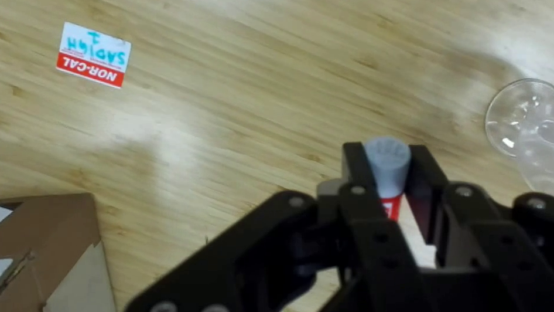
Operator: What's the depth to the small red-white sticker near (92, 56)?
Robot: 32.9 cm
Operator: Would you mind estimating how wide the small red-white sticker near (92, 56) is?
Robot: 5.1 cm
